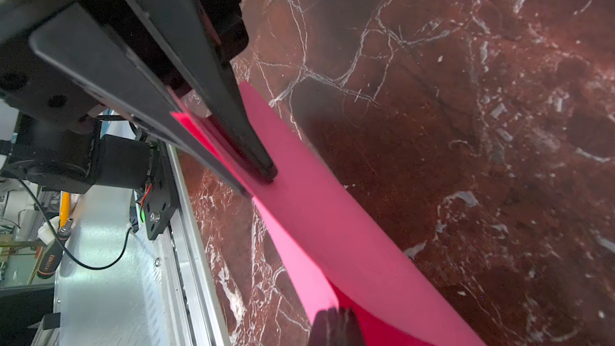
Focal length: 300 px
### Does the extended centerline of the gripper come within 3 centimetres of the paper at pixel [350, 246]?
Yes.

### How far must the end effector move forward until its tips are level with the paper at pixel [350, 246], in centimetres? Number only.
2.3

